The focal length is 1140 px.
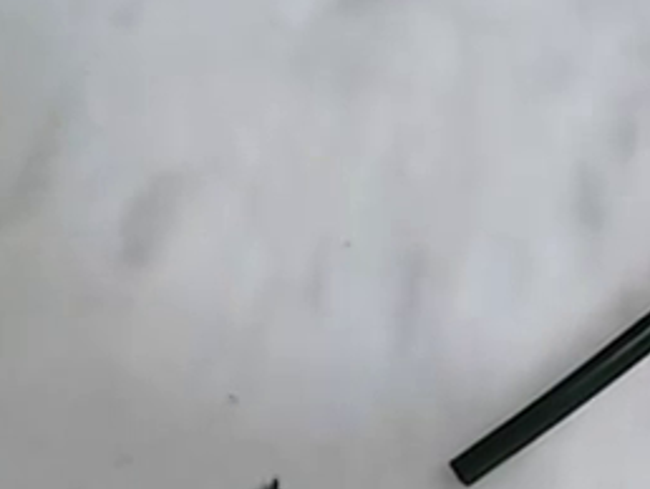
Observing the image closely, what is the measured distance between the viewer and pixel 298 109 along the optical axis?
0.510 ft

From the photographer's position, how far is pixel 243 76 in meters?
0.16

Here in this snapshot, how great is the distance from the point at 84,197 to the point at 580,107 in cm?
6.8

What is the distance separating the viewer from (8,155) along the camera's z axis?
0.525 ft

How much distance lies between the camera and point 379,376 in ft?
0.48

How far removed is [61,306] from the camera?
0.509 feet

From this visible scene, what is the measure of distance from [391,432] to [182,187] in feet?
0.14

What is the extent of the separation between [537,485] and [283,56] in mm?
66

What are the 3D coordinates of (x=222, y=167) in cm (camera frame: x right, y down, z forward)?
(-1.4, -1.0, 15.5)

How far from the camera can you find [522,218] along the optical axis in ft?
0.49

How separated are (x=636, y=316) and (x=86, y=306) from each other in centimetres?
7.2

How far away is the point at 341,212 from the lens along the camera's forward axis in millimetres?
152

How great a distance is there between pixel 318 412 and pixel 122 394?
0.03 m

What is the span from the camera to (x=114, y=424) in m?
0.15

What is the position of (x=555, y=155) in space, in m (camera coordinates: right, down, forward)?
(0.030, -0.012, 0.149)

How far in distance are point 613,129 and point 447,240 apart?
26mm

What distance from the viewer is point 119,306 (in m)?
0.15

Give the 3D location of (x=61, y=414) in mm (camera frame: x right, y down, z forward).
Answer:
(-35, 23, 152)
